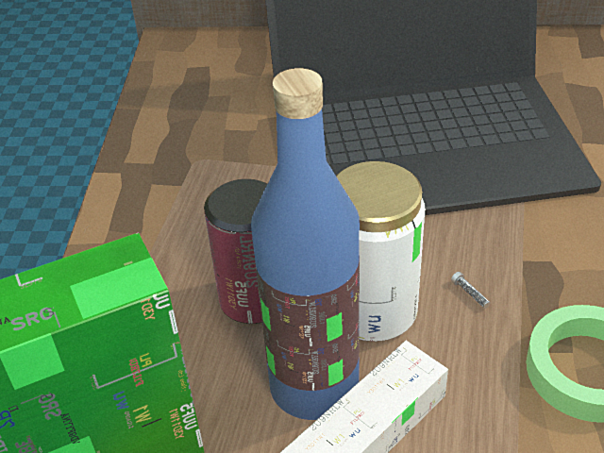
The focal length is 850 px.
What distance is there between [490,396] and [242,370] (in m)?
0.212

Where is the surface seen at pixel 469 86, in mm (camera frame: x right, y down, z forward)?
(201, -168, 1020)

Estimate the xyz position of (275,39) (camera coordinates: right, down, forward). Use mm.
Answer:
(-31, -213, 976)

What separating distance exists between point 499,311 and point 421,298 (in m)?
0.072

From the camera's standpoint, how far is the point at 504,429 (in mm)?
682

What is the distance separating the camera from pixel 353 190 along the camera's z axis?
68.2cm

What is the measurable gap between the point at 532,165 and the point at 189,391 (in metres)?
0.474

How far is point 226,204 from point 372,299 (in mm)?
145

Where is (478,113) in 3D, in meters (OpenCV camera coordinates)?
(0.204, -0.130, 0.977)

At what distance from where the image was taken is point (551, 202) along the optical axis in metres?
0.880

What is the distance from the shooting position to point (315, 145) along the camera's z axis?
1.772 ft

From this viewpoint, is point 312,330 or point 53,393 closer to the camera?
point 53,393

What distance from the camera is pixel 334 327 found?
0.627m

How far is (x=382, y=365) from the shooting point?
2.256 ft

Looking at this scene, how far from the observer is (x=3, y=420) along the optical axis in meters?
0.550

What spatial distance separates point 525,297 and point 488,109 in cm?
28.3

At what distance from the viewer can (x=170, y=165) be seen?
95.2 cm

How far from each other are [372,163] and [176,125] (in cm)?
36.9

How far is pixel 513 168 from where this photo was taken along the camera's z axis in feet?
2.964
